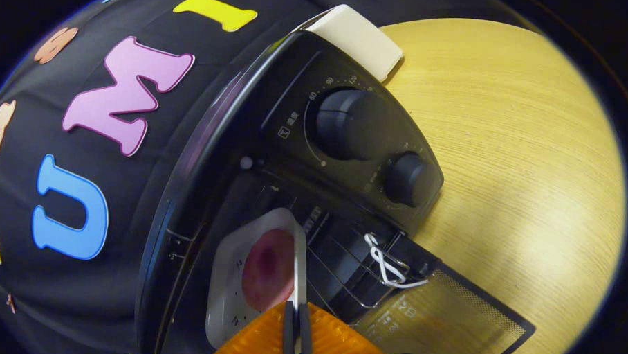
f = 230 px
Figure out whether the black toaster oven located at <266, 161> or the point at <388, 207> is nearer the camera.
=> the black toaster oven located at <266, 161>
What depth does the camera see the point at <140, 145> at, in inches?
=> 18.7 inches
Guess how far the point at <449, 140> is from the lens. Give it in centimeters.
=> 21.4 centimeters
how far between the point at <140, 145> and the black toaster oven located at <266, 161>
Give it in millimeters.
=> 590 millimeters
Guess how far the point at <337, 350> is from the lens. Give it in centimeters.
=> 7.1 centimeters
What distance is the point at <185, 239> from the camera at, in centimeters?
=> 8.1 centimeters
